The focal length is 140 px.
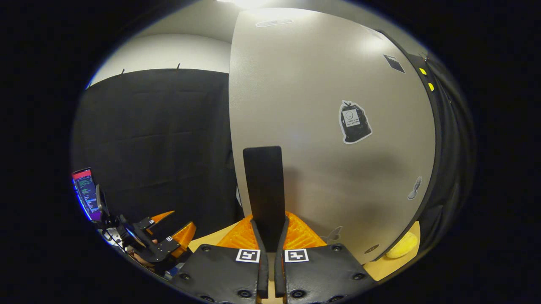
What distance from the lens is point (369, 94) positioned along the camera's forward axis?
0.11 meters

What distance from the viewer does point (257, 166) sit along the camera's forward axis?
121mm

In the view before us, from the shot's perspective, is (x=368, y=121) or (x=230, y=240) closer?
(x=230, y=240)

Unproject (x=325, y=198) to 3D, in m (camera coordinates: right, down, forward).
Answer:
(0.065, 0.059, 0.144)

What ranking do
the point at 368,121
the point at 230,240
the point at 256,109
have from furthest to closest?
the point at 256,109 → the point at 368,121 → the point at 230,240

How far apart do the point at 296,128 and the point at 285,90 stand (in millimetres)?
55

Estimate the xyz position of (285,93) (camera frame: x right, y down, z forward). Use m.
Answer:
(0.017, -0.084, 0.147)

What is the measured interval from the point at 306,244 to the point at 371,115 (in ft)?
0.53

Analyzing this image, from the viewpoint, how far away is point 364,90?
11.3 centimetres

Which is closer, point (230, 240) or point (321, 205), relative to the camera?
point (230, 240)

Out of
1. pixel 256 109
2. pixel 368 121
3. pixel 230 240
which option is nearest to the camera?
pixel 230 240

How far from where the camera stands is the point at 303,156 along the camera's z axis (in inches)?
5.88

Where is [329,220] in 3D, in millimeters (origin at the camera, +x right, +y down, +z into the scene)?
(75, 95, 143)

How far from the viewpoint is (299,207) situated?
0.16 meters

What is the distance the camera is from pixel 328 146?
13.8 centimetres

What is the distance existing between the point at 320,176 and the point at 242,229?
4.14 inches

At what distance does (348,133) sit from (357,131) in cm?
1.2

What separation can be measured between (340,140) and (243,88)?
0.490ft

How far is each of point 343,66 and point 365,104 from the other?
0.06m

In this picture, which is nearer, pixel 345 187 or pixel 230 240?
pixel 230 240

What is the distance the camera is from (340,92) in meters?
0.12

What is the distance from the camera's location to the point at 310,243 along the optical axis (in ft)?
0.27

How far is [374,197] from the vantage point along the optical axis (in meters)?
0.12
